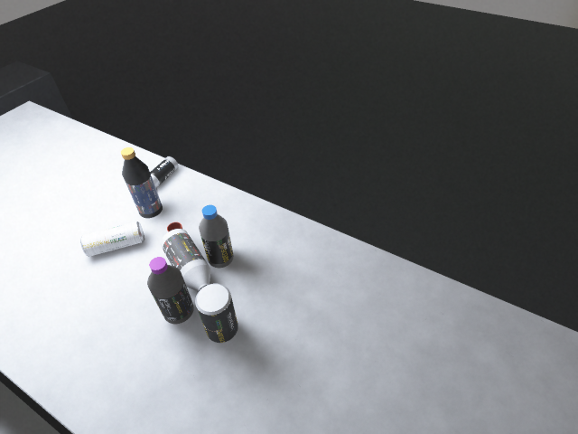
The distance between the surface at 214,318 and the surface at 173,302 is 4 inches.
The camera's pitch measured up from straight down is 43°.
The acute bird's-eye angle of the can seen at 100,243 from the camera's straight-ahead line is 71°.
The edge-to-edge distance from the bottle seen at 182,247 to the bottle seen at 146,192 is 5 inches.
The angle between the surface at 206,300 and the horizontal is 0°.
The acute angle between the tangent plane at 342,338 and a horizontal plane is 0°.
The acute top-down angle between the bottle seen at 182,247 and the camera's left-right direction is 56°.
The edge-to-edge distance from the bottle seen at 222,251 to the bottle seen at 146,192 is 8 inches.
